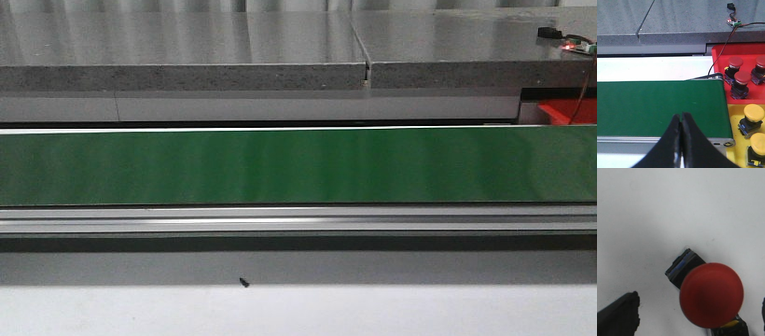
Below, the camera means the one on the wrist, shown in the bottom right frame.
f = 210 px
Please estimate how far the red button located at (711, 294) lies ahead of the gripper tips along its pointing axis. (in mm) 8
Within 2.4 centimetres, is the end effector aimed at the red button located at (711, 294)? yep
